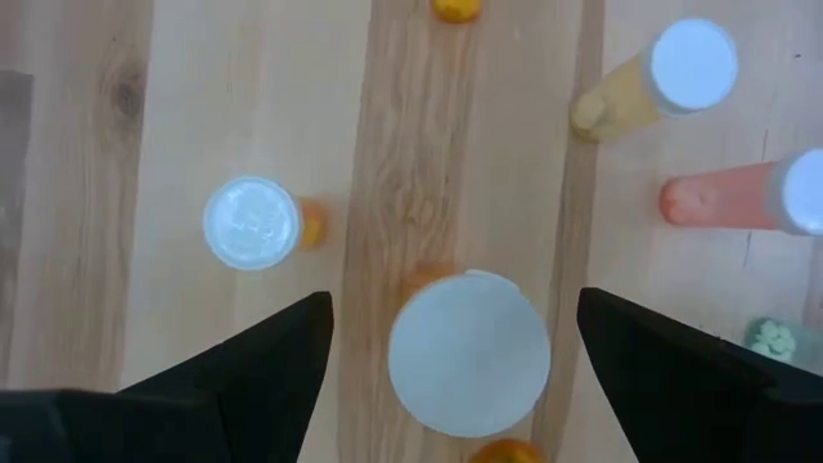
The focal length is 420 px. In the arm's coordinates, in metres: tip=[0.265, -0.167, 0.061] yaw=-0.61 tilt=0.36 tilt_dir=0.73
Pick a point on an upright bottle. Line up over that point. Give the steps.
Upright bottle: pixel (470, 350)
Where the gripper would land: (450, 305)
Gap right in the image ≈ 0.005 m
Gap up in the image ≈ -0.012 m
Image right, in the arm's axes = (cos(yaw), sin(yaw)) = (cos(-0.61), sin(-0.61)) = (0.820, -0.573)
Image up, in the arm's axes = (-sin(yaw), cos(yaw)) = (0.573, 0.820)
Move = gap right × image right + gap up × image up = 0.005 × (0.820, -0.573) + (-0.012) × (0.573, 0.820) = (-0.003, -0.013) m
Goal = tip + move = (0.265, -0.167) + (-0.003, -0.013) = (0.262, -0.180) m
Distance to move = √((-0.003)² + (-0.013)²) = 0.013 m
Already lined up (within 0.02 m)? 0.013 < 0.02, so yes
